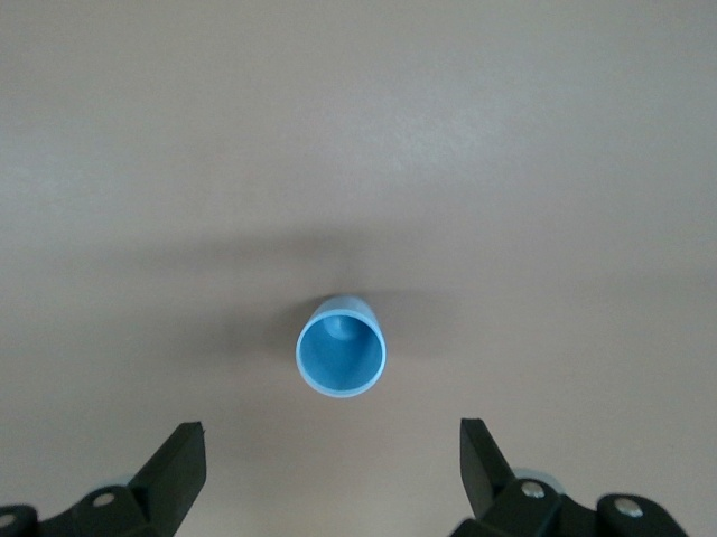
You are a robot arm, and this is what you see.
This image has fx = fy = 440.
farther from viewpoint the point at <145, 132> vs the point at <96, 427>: The point at <96, 427>
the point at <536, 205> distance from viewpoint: 43.8 centimetres
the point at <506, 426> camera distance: 48.9 centimetres
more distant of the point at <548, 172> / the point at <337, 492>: The point at <337, 492>
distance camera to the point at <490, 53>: 41.0 centimetres
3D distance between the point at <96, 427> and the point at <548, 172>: 57.1 centimetres
